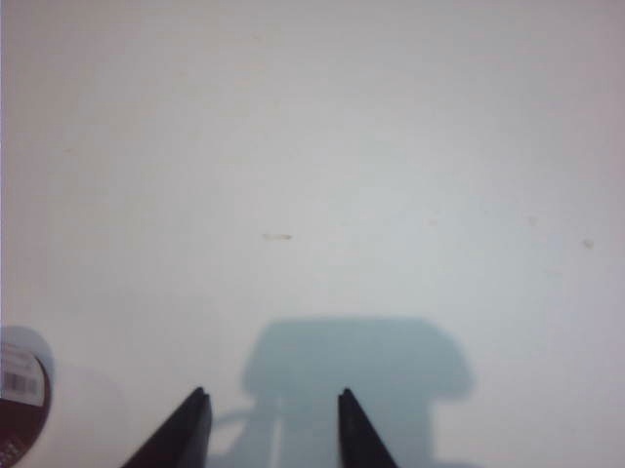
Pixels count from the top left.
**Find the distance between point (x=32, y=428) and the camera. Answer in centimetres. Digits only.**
17

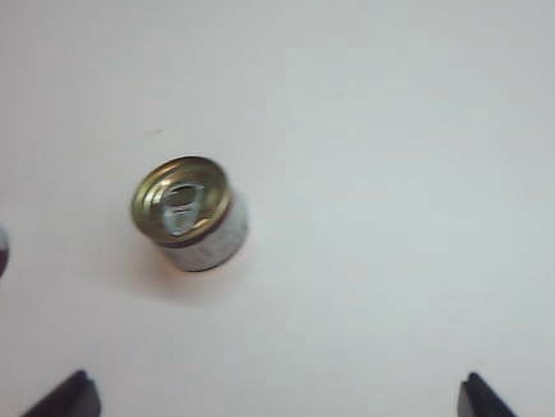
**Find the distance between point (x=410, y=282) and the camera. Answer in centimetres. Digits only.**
30

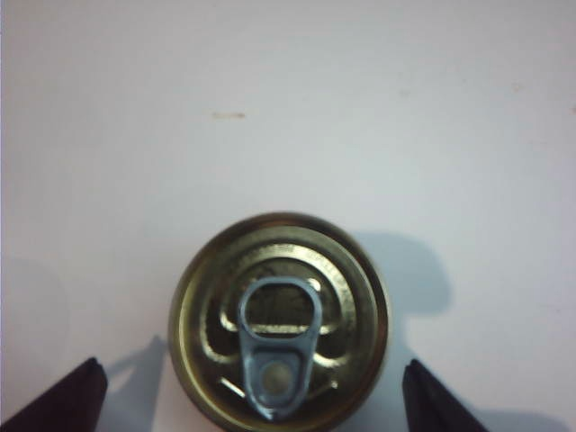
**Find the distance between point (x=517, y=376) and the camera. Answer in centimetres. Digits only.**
12

